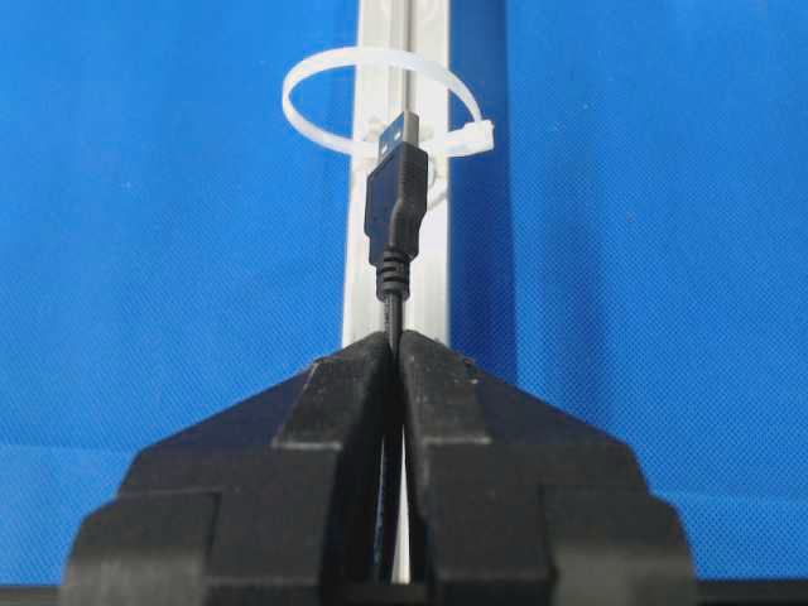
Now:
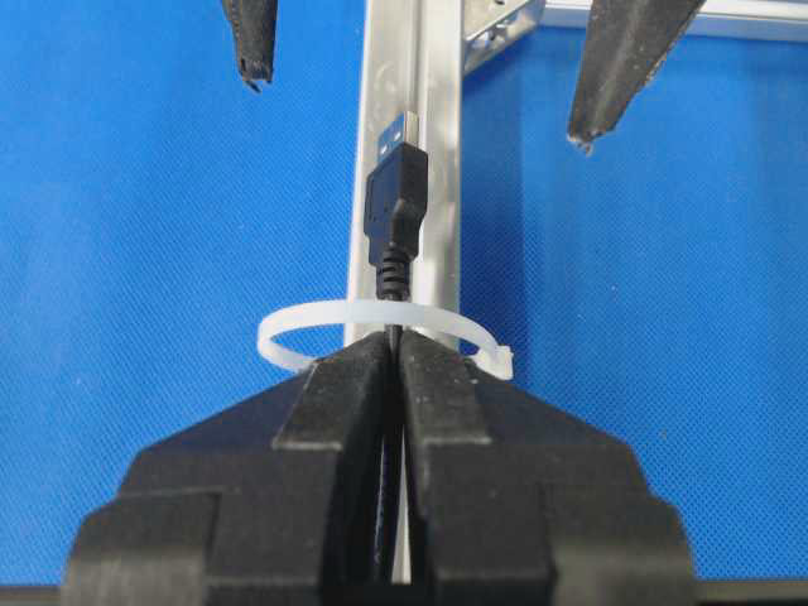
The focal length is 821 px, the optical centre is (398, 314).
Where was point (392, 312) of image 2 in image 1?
moved
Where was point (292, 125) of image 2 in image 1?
out of view
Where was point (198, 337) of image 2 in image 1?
[229, 151]
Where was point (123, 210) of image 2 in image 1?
[160, 50]
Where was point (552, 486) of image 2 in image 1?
on the gripper
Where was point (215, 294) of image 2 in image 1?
[242, 117]
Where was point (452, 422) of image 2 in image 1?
on the gripper
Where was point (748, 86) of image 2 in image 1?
out of view
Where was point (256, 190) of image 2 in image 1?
[275, 32]
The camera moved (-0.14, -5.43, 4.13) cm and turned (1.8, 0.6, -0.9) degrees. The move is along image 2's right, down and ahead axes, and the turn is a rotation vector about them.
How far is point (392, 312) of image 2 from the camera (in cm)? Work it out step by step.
Match in image 1: it moved, so can't triangulate
Depth ≈ 15.2 cm
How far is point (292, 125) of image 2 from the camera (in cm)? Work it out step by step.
Match in image 1: out of view, so can't triangulate
Depth ≈ 26.9 cm
